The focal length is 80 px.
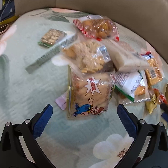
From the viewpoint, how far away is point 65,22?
0.614 ft

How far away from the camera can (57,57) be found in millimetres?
158

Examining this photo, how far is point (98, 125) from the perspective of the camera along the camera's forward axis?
0.145 meters

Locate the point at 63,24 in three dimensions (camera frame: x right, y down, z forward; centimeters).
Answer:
(-6.0, -17.5, 18.4)

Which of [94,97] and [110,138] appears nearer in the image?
[94,97]

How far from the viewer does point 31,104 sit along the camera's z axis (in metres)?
0.124

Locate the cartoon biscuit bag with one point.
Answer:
[89, 95]

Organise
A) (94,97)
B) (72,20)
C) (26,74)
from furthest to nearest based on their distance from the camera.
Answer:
1. (72,20)
2. (26,74)
3. (94,97)

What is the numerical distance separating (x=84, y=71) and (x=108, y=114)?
0.329ft

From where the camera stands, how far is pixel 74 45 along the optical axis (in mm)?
134

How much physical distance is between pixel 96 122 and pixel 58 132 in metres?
0.078

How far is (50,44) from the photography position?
0.150m

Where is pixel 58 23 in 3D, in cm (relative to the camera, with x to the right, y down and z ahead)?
(-7.7, -18.2, 18.1)

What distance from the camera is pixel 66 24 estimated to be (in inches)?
7.30

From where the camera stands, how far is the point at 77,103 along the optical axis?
11.0 cm

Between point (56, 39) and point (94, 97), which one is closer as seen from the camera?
point (94, 97)

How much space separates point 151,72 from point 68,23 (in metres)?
0.289

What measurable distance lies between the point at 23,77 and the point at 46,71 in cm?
5.3
